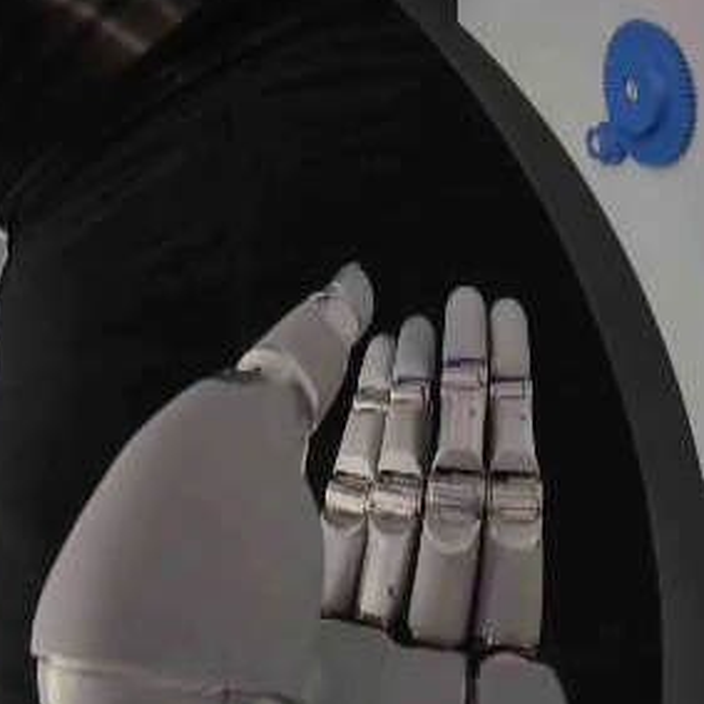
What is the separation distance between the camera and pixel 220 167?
78.2 centimetres

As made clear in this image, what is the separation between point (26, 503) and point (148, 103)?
1.140 metres

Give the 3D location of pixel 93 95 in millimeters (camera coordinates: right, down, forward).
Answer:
(-850, -779, 878)

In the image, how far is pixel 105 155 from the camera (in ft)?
3.194

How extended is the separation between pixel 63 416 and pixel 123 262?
37.8 centimetres

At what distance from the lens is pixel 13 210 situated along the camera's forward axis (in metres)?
1.005

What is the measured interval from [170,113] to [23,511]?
43.26 inches

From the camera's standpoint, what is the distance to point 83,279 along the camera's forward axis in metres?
0.813

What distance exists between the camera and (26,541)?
609 mm

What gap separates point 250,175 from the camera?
0.749 m

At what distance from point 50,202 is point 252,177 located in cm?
103.7

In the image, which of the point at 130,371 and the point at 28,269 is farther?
the point at 28,269

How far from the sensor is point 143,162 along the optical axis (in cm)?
88.5

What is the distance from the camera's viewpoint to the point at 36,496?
2.105 feet

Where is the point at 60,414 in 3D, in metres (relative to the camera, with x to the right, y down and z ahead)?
(-0.776, 0.107, 0.695)

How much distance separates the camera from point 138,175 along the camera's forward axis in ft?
2.867

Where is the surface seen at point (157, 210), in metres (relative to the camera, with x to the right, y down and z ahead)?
(-0.499, -0.323, 0.801)

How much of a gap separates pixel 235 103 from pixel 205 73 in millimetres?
241

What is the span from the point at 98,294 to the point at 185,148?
0.413 metres
